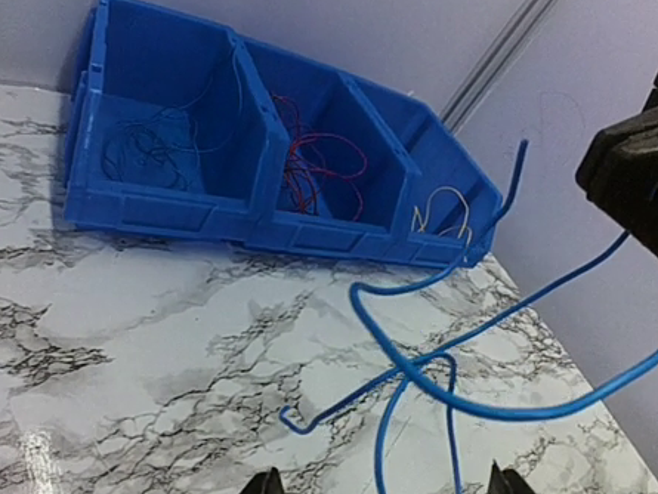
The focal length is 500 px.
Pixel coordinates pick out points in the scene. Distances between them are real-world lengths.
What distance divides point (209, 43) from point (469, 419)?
45.9cm

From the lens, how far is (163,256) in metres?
0.390

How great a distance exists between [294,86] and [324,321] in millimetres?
291

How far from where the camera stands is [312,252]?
0.454 metres

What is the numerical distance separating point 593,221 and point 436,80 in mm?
327

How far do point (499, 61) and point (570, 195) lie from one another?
25.6 centimetres

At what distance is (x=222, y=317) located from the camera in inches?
14.94

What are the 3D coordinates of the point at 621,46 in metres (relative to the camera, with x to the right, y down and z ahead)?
(0.420, -0.293, 0.597)

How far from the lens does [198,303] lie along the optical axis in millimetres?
377

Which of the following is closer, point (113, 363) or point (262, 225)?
point (113, 363)

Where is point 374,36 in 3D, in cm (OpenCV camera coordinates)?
(5.8, -28.4, 63.2)

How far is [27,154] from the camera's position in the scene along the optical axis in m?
0.382

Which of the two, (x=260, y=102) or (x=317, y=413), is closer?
(x=317, y=413)

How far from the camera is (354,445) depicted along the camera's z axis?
13.77 inches

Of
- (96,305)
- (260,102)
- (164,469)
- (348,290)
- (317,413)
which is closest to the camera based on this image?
(164,469)

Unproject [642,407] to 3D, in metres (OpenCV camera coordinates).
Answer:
(0.424, 0.225, 0.566)

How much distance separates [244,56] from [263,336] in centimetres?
26.9

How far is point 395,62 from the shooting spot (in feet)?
2.251

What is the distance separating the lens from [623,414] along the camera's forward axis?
0.588m

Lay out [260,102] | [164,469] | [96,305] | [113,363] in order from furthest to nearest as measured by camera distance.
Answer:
[260,102], [96,305], [113,363], [164,469]

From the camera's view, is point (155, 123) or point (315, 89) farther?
point (315, 89)

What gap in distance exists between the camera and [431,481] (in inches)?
14.03

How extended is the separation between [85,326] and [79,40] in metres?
0.325
